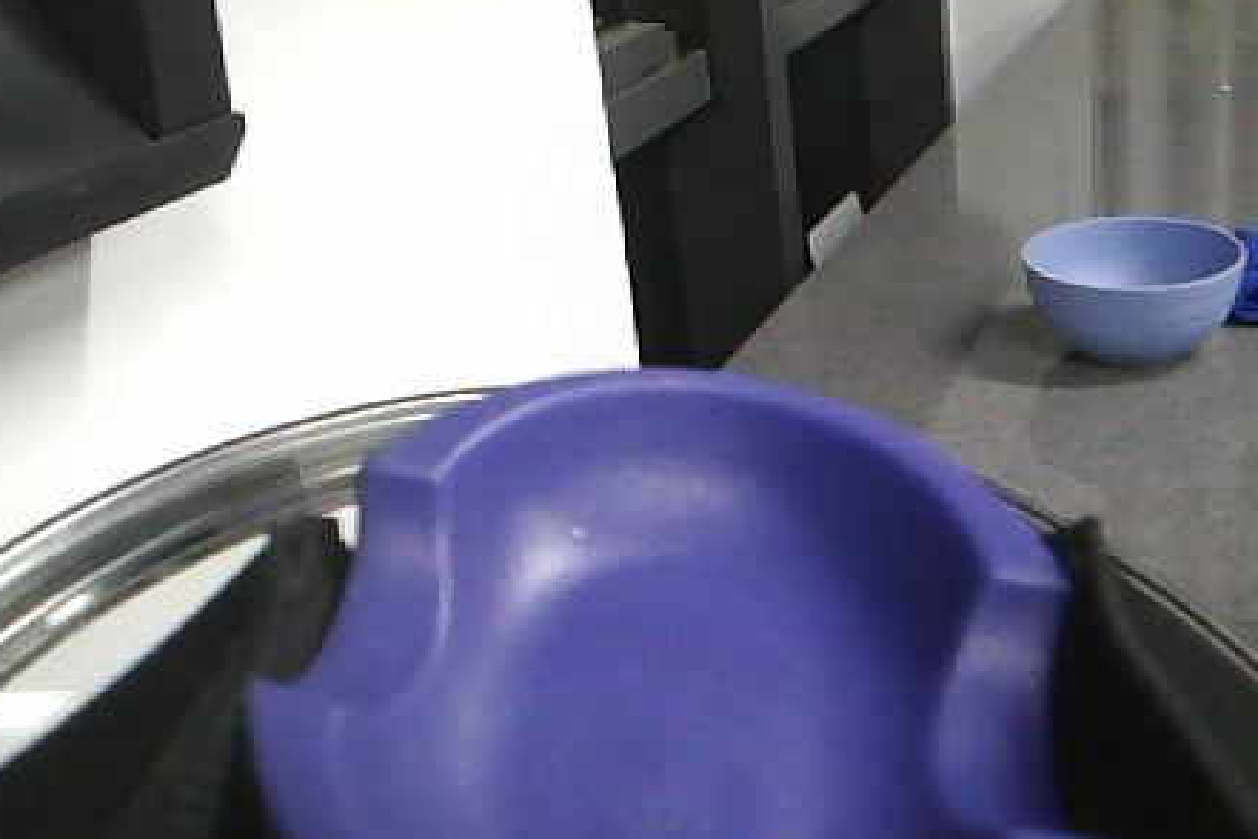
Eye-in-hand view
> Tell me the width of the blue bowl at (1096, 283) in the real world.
127 millimeters
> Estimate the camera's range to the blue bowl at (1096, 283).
986 millimeters
